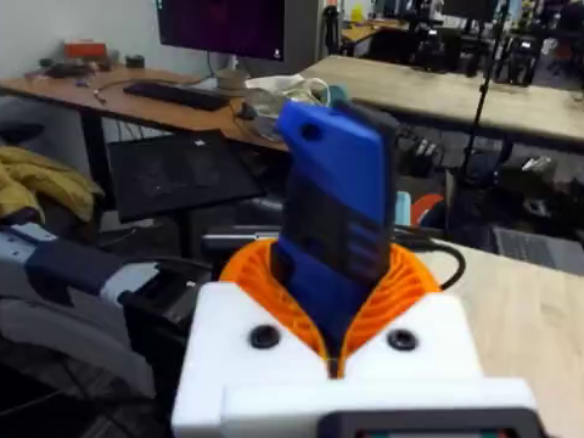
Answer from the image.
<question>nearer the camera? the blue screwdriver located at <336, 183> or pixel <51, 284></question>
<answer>The blue screwdriver located at <336, 183></answer>
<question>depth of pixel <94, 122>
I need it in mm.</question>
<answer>2233 mm</answer>
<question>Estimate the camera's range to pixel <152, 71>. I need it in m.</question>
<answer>2.07 m</answer>
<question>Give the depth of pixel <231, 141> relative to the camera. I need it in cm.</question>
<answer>141 cm</answer>
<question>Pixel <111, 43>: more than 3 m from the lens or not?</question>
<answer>No</answer>
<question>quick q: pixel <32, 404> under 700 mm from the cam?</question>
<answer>No</answer>
